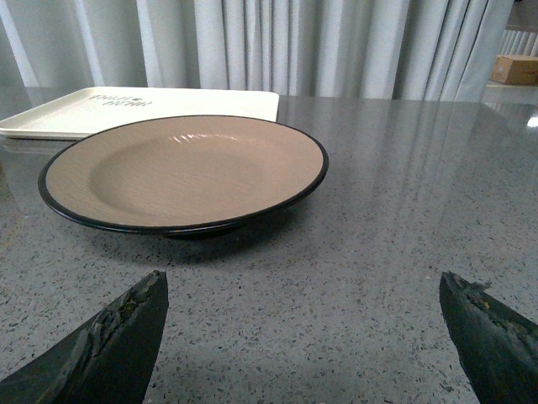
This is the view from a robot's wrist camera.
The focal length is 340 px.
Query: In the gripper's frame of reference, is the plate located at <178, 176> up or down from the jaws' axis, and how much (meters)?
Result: 0.062 m down
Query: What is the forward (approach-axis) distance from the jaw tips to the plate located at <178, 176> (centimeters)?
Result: Roughly 20.6 cm
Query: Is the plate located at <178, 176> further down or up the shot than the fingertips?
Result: Up
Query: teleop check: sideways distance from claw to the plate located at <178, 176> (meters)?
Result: 0.093 m to the left
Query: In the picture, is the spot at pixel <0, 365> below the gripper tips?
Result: Yes
